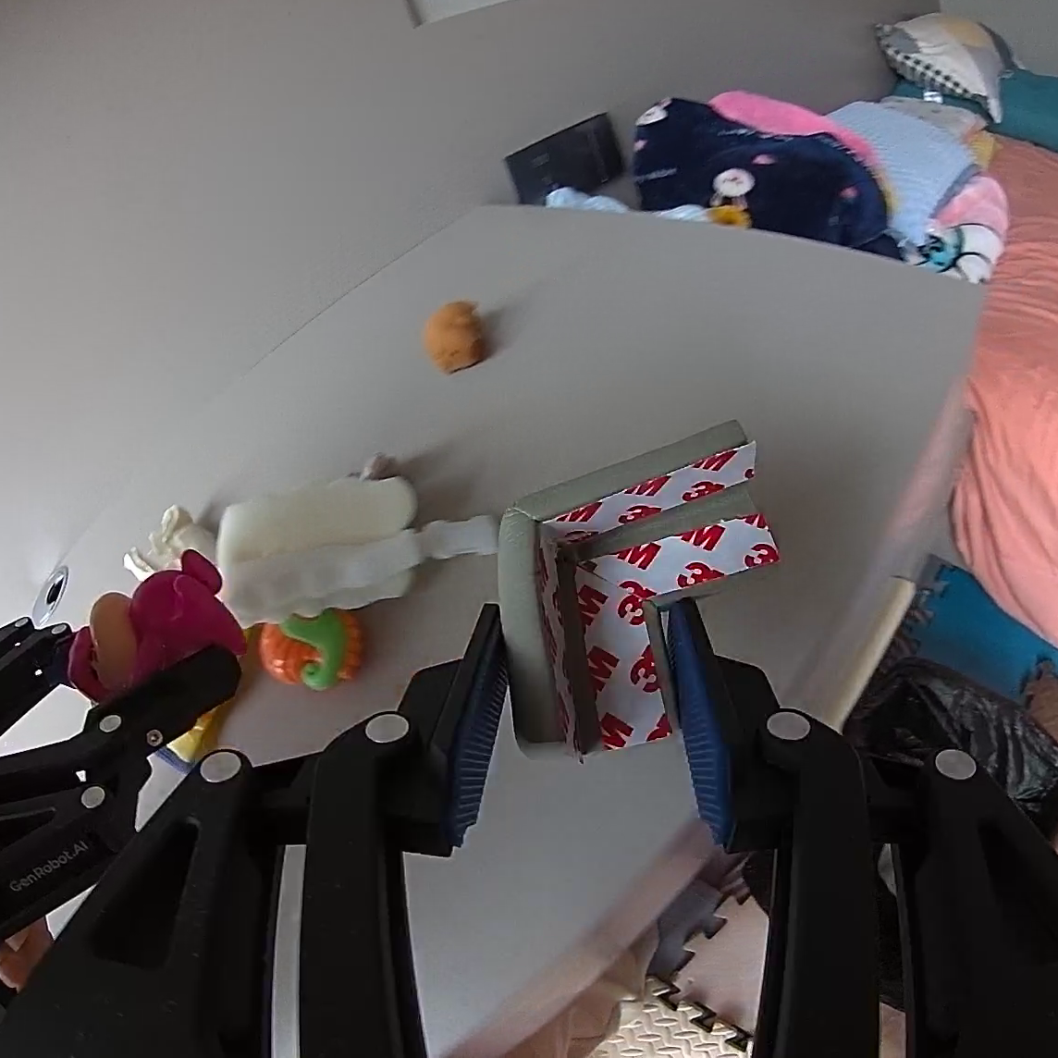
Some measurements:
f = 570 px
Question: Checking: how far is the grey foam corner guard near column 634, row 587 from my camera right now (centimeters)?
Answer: about 12.4 centimeters

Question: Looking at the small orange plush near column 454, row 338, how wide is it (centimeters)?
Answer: about 3.9 centimeters

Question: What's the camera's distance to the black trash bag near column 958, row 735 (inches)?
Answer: about 22.4 inches

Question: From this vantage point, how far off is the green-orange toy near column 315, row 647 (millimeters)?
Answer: about 200 millimeters

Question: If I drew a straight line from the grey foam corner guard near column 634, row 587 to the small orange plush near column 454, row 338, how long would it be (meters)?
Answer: about 0.244 meters

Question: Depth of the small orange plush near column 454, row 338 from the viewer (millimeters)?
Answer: about 323 millimeters

